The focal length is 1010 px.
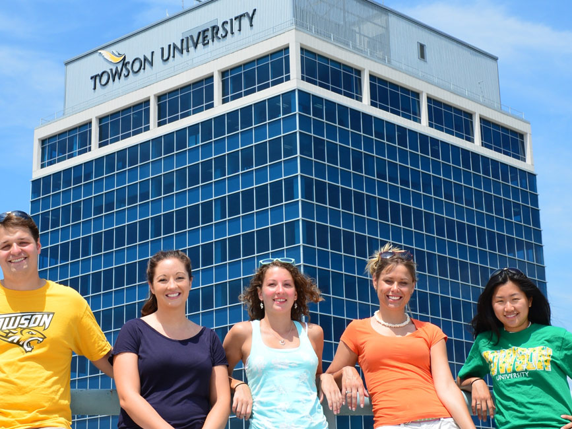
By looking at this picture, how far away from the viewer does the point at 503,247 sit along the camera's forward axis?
60.0 meters

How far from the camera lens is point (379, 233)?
52911mm

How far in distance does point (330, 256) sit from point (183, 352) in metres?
43.2

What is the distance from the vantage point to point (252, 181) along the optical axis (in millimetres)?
51592

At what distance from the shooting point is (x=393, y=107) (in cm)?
5554

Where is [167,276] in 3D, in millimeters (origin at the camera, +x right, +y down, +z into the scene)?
(-811, 428, 6905)

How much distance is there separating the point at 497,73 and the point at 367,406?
57241 mm

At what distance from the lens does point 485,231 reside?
5920 centimetres

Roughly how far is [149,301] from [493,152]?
55.4 metres

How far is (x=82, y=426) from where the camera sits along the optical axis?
172 ft

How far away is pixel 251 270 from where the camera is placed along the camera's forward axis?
163 ft

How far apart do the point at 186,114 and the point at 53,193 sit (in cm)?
1119

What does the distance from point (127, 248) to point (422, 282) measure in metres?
16.4

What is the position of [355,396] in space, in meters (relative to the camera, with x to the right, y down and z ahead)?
(0.46, 1.21, 6.69)

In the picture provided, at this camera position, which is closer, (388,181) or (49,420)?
(49,420)

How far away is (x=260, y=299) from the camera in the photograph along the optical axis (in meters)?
7.44

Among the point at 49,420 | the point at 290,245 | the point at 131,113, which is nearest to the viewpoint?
the point at 49,420

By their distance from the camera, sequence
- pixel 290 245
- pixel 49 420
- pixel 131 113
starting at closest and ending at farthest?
pixel 49 420 → pixel 290 245 → pixel 131 113

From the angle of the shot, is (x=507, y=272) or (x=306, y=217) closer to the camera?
(x=507, y=272)

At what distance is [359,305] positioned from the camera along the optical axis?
5025cm

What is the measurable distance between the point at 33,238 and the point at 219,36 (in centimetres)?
4852

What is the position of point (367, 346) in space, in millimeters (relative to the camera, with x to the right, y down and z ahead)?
(582, 943, 7212)

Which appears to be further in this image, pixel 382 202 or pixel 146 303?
pixel 382 202
